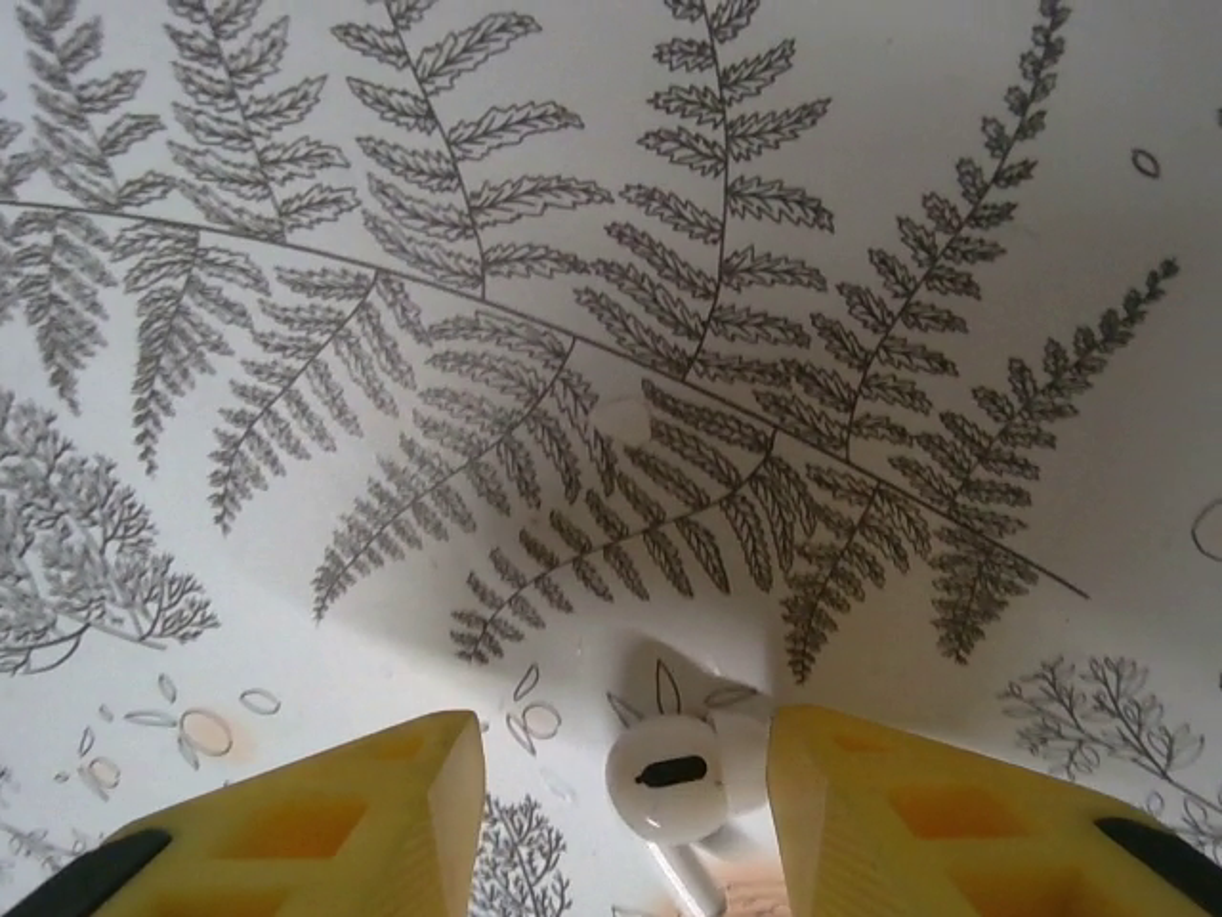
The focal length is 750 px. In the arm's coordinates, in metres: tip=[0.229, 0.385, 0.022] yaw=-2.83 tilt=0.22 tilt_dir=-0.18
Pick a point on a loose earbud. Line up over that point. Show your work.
Loose earbud: pixel (669, 778)
Going straight down, the gripper lands at: (626, 742)
Offset right in the picture ≈ 0.005 m
Offset up in the picture ≈ -0.004 m
Picture right, in the arm's axes = (cos(yaw), sin(yaw)) = (cos(-2.83), sin(-2.83)) = (-0.952, -0.307)
Picture up, in the arm's axes = (-sin(yaw), cos(yaw)) = (0.307, -0.952)
Move = offset right × picture right + offset up × picture up = 0.005 × (-0.952, -0.307) + (-0.004) × (0.307, -0.952) = (-0.006, 0.002) m
Target = tip + move = (0.229, 0.385) + (-0.006, 0.002) = (0.223, 0.387) m
Length of the move = √((-0.006)² + 0.002²) = 0.006 m
Lined up before moving (within 0.02 m)? 0.006 < 0.02, so yes
